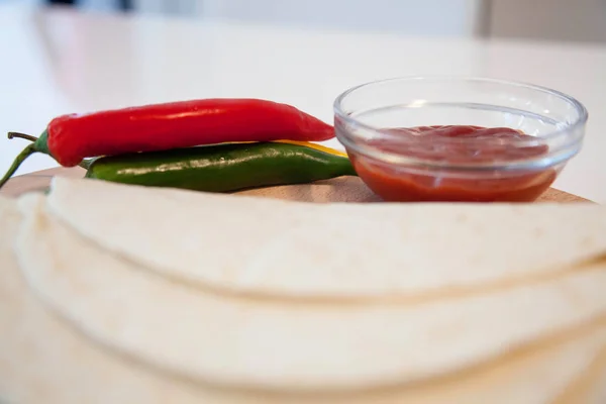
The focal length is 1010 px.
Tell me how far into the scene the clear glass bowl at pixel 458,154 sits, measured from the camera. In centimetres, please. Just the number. 37.6
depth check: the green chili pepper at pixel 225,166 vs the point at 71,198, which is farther green chili pepper at pixel 225,166
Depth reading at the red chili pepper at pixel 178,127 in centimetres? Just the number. 40.2
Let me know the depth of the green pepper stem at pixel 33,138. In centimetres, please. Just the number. 42.0
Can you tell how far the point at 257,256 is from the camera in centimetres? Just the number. 30.8
